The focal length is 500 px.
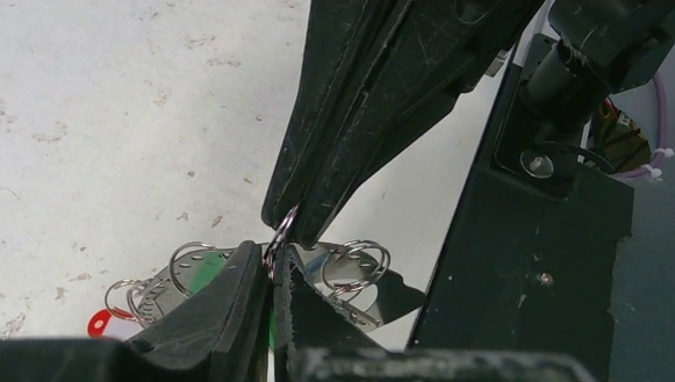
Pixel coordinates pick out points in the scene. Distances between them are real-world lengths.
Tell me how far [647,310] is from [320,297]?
394 mm

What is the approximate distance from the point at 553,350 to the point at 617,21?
23.6 centimetres

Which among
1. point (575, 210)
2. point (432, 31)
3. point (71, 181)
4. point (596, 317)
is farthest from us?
point (575, 210)

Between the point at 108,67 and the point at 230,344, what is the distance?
39.9 cm

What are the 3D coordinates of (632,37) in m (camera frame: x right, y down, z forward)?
(0.203, -0.106, 0.368)

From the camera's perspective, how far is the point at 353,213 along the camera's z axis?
390 millimetres

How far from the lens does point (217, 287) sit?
0.102 meters

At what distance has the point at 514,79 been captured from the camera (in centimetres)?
51.3

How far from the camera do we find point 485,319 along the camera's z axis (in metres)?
0.367

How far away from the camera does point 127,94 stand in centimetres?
39.8

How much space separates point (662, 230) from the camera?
45.3 cm

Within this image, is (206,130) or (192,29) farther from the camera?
(192,29)

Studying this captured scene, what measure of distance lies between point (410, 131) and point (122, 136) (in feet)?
0.922

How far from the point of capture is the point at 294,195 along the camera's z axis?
0.145 meters

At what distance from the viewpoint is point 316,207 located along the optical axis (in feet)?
0.468

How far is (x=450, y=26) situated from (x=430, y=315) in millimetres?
271

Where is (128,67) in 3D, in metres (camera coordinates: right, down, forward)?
(-0.178, -0.105, 0.413)

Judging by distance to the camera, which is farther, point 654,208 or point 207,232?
point 654,208

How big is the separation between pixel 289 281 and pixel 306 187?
4.2cm

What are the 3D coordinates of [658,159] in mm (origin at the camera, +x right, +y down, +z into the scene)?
(294, -29, 491)

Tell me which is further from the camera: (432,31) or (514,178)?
(514,178)

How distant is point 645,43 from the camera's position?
374 mm

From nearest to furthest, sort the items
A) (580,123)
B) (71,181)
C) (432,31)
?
(432,31) < (71,181) < (580,123)
